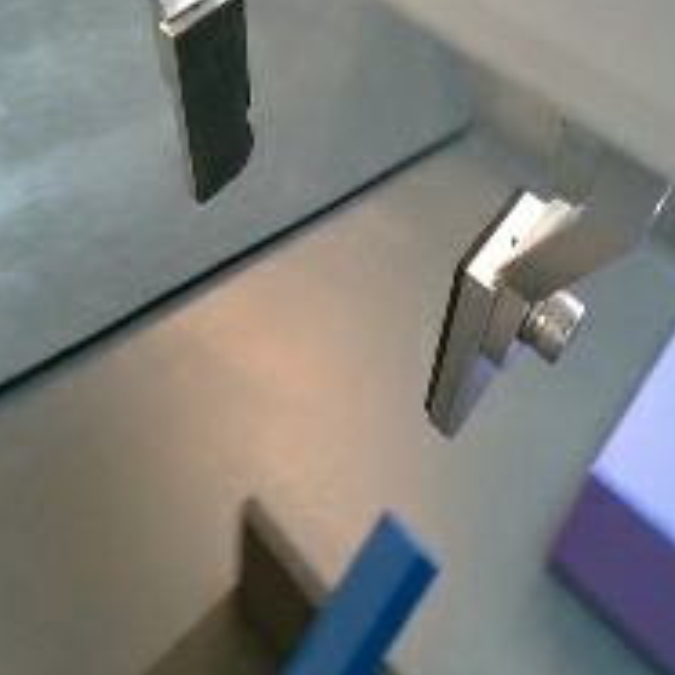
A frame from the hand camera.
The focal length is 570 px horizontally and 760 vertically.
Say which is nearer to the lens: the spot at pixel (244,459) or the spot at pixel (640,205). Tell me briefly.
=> The spot at pixel (640,205) is closer to the camera.
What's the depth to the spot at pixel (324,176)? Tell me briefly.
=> That's 44.3 centimeters.
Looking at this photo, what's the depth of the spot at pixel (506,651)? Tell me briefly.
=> It's 25.1 centimeters away.
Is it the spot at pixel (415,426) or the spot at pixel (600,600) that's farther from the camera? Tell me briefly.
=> The spot at pixel (415,426) is the more distant one.
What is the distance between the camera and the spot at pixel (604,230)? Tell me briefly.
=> The depth is 9.0 centimeters.
